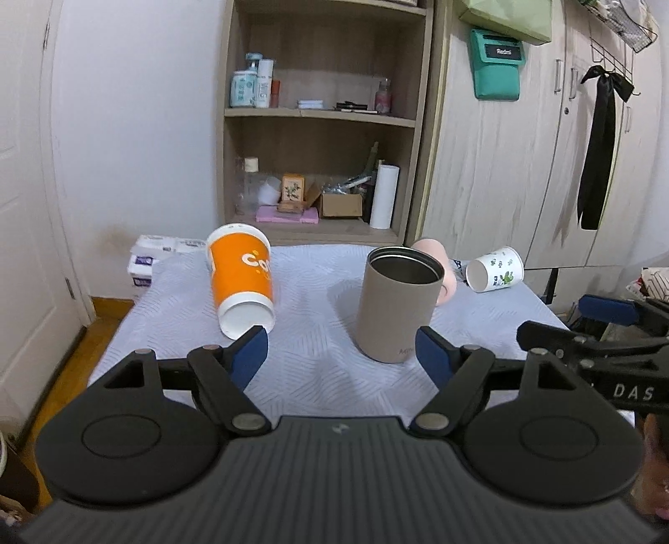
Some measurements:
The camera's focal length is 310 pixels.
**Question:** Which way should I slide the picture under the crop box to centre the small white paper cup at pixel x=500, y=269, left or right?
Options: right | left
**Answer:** left

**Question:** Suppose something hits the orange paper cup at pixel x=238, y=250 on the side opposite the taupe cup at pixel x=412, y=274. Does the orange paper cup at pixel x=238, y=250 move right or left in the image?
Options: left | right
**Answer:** right

